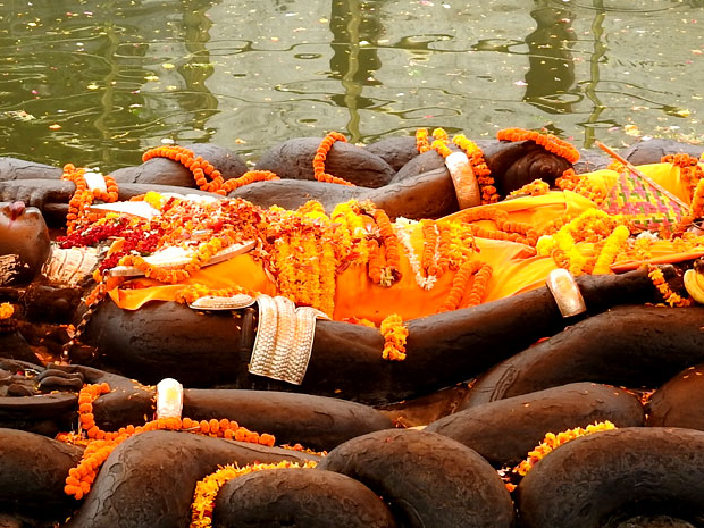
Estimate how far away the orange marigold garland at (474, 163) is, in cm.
609.4
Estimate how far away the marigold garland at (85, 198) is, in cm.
575.4
